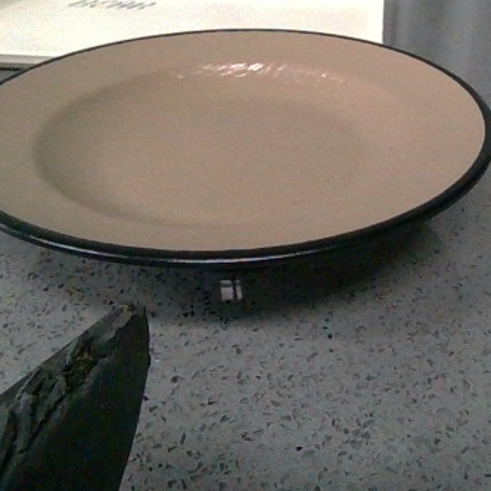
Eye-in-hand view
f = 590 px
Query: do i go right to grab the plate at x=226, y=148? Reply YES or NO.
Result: NO
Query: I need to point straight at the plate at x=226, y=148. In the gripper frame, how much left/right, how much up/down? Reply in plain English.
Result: It's 5.6 cm left and 5.4 cm down in the gripper's frame.
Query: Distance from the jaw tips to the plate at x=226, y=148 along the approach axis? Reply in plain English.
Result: Looks like 17.7 cm.
